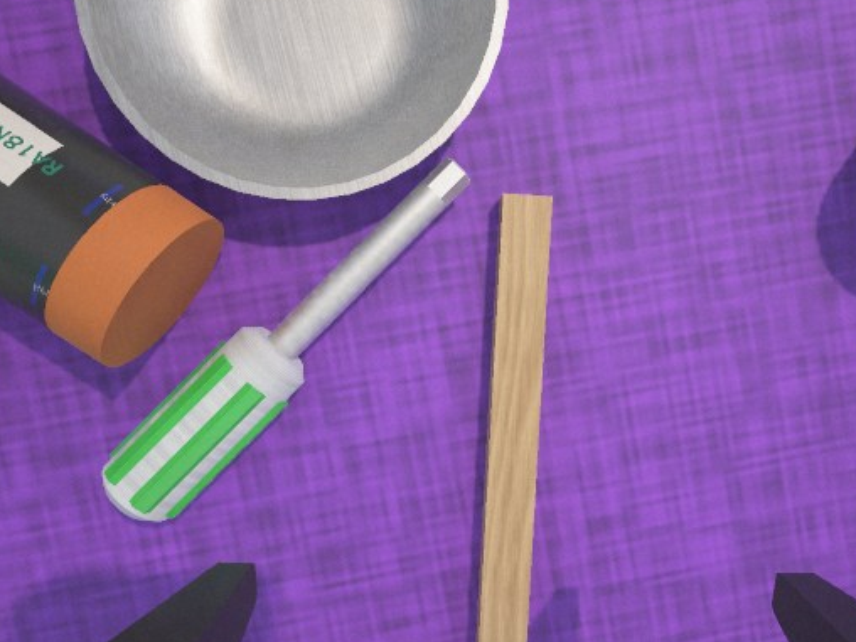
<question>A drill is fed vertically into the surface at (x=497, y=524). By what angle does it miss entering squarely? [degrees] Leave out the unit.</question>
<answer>0</answer>
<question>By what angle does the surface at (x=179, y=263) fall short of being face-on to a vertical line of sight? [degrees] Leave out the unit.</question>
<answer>90</answer>
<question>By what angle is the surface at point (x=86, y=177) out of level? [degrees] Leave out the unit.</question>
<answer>44</answer>
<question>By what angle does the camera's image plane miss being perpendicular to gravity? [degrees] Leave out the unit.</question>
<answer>3</answer>
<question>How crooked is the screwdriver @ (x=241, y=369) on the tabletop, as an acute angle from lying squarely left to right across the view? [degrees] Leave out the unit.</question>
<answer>45</answer>
